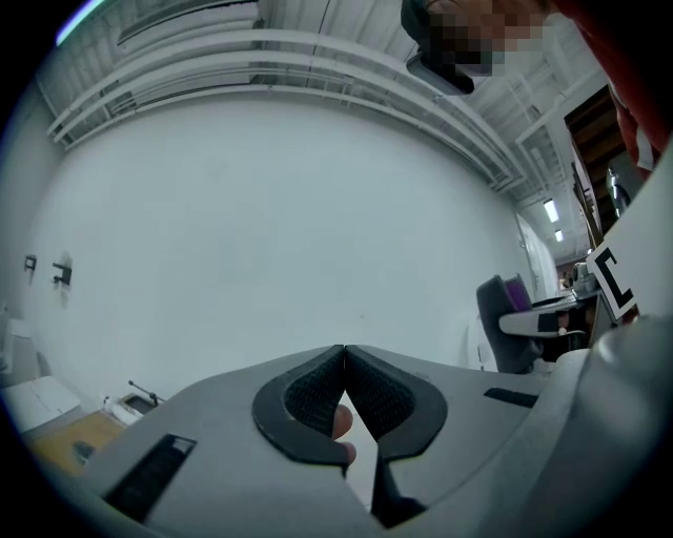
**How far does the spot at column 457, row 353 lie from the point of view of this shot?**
about 67.9 centimetres

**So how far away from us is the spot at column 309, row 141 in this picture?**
about 75.6 centimetres

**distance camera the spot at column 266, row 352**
about 45.8 centimetres

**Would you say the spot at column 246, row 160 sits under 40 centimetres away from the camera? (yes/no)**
no

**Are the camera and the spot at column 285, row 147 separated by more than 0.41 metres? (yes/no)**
yes

